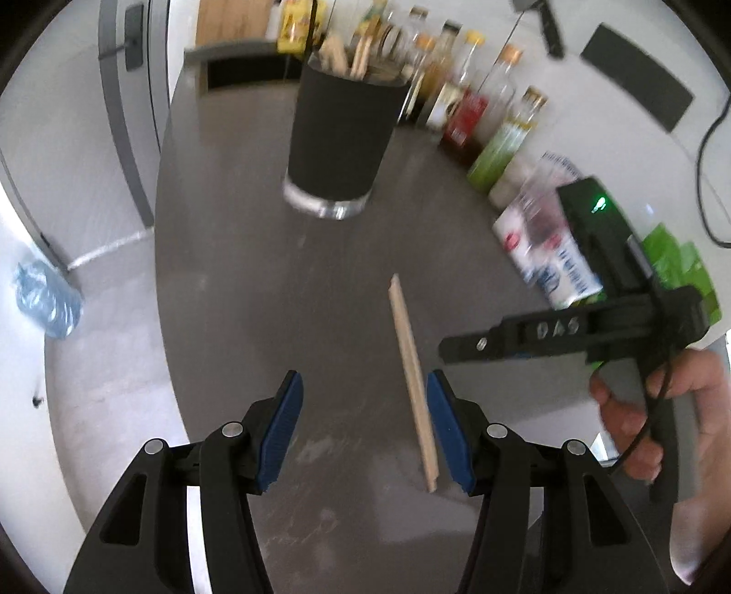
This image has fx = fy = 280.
What is the distance between the camera and the chopsticks at <414, 379>? A rough figure will do. Spell it out.
two hundred thirty-six millimetres
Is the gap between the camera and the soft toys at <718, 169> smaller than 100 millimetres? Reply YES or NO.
not in the image
Depth check: is point <598, 412> in front of point <302, 487> from the camera's point of view? Reply YES or NO.
NO
Need the farther of the black utensil holder and point <237, 441> from the camera.
the black utensil holder
